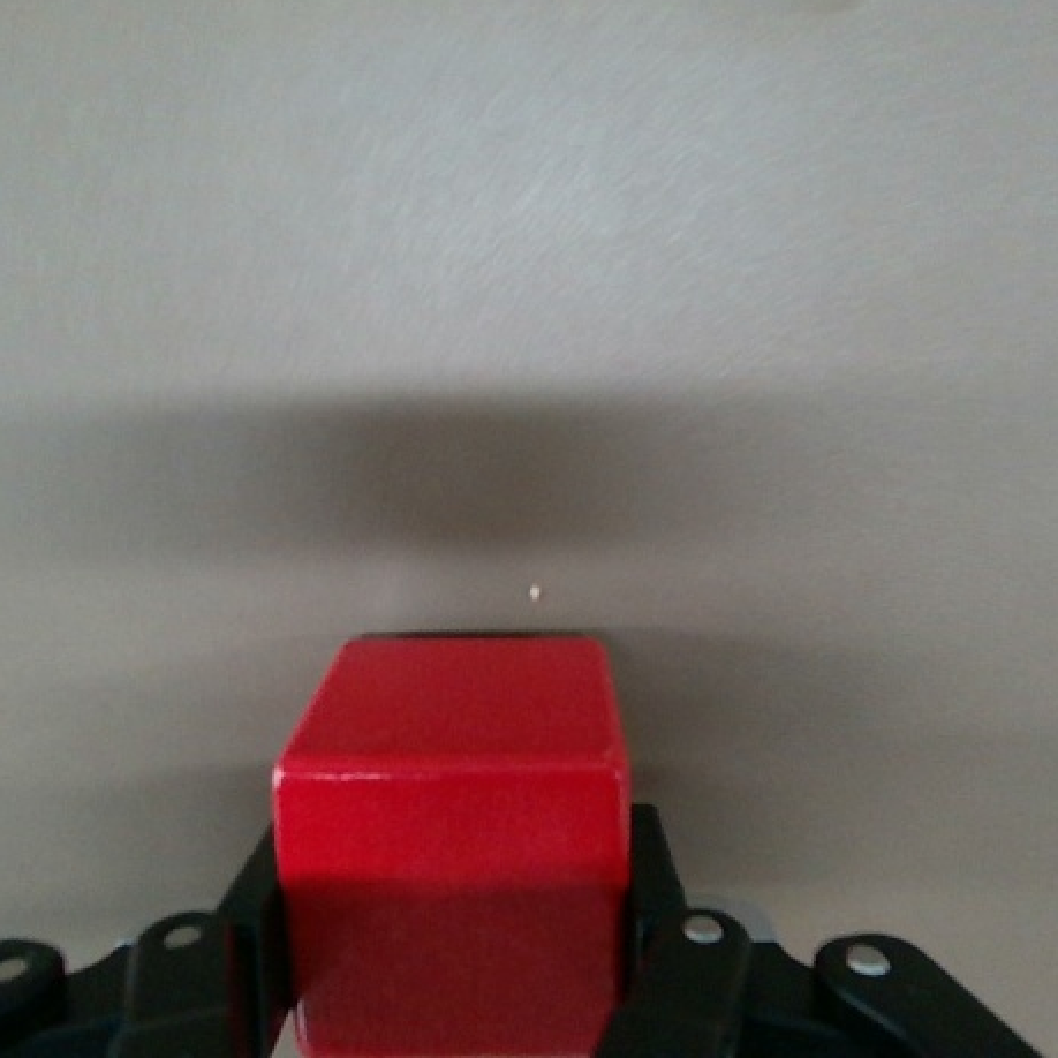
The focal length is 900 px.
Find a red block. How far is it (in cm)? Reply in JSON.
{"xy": [450, 780], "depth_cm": 12.3}
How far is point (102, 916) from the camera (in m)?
0.185
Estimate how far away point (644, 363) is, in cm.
16.3
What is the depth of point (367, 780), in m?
0.123
